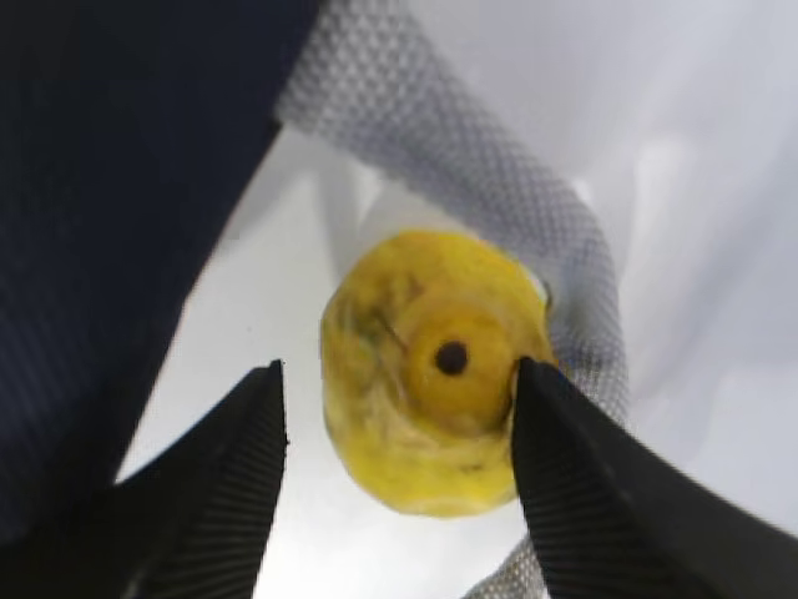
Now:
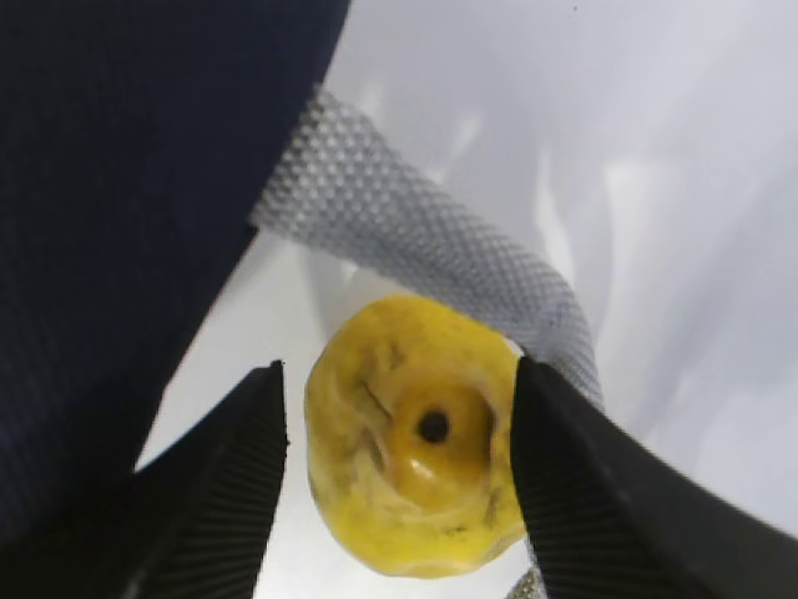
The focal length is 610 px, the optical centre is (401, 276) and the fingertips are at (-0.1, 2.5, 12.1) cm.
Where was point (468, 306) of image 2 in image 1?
[495, 234]
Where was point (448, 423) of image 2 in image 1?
[467, 356]
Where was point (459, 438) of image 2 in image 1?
[478, 372]
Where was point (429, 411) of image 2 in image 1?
[447, 343]
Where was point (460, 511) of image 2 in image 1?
[478, 447]
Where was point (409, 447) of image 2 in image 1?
[425, 380]
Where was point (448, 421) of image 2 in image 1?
[467, 353]
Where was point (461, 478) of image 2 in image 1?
[480, 414]
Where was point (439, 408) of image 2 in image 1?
[458, 340]
